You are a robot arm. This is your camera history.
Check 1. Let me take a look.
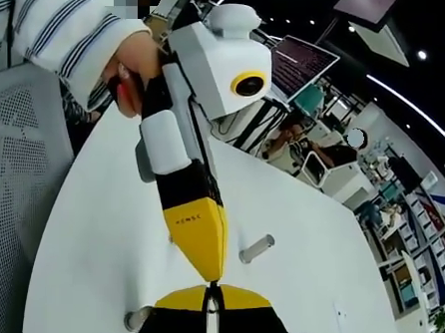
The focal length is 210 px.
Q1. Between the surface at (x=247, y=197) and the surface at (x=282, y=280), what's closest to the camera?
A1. The surface at (x=282, y=280).

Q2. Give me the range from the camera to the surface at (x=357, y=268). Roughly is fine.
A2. About 0.57 meters.

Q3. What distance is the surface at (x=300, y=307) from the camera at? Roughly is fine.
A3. About 0.31 meters.

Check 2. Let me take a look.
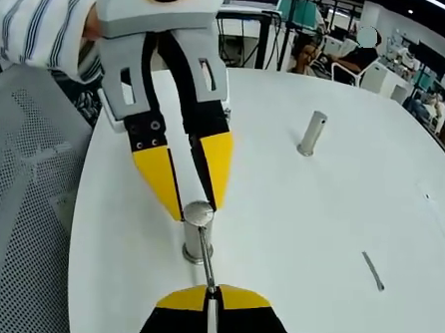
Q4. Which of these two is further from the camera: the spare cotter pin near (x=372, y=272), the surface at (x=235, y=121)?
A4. The surface at (x=235, y=121).

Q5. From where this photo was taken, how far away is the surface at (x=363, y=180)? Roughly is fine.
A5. About 0.27 meters.

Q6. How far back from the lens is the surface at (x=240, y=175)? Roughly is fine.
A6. About 0.24 meters.

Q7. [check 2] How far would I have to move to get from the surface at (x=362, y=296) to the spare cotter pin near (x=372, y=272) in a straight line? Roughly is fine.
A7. About 0.03 meters.

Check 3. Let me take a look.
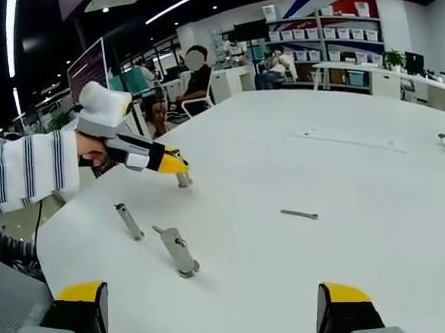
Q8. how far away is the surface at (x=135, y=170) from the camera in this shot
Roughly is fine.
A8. About 0.29 meters.

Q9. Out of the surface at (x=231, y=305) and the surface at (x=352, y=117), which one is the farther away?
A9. The surface at (x=352, y=117).

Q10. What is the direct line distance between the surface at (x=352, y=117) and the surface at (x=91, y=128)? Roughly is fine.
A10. About 0.66 meters.

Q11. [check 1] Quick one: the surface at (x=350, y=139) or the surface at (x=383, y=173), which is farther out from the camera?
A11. The surface at (x=383, y=173).

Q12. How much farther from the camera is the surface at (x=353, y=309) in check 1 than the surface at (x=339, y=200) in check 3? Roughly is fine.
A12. 0.12 meters.

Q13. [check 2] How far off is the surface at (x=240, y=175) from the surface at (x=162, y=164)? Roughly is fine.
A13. About 0.14 meters.

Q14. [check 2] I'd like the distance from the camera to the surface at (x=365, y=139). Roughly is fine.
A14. About 0.36 meters.

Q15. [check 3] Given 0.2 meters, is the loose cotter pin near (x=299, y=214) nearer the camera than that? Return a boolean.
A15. False

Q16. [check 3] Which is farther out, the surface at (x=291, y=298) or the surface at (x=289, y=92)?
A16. The surface at (x=289, y=92).

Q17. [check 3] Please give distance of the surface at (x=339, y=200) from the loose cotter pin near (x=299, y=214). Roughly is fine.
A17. About 0.07 meters.

